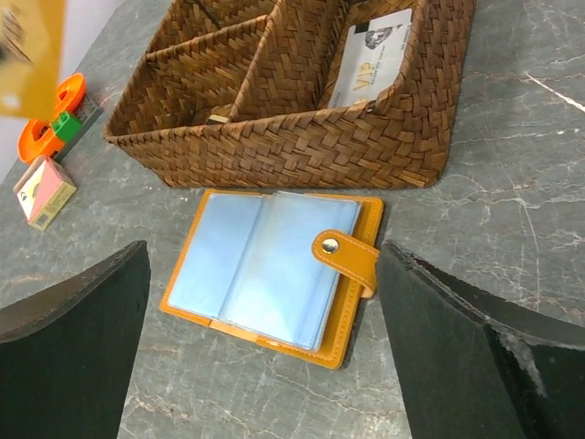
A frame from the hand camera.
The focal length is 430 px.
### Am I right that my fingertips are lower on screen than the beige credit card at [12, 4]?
Yes

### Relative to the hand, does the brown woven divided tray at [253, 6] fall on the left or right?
Left

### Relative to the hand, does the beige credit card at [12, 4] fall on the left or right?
Left

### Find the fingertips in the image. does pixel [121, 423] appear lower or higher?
Lower

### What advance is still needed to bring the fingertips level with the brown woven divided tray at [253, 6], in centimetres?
33.2cm

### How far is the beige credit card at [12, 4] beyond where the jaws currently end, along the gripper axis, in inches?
6.6in

